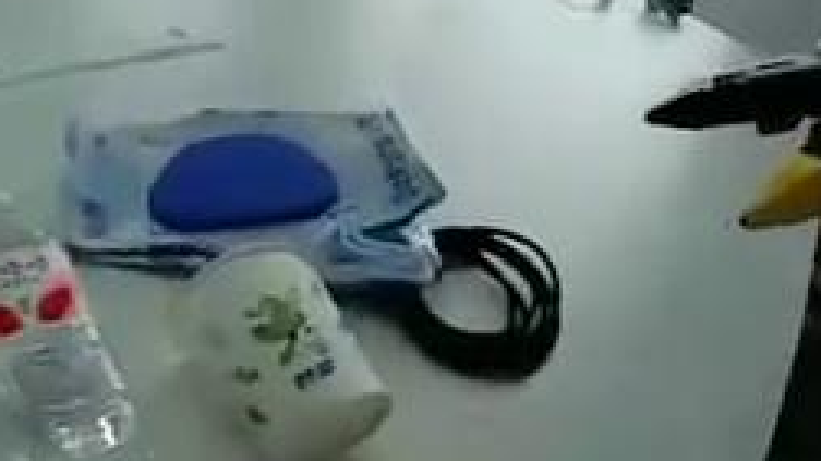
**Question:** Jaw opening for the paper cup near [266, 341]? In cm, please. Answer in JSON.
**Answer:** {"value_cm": 6.3}

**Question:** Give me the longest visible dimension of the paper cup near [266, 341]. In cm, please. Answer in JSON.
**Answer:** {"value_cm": 9.4}

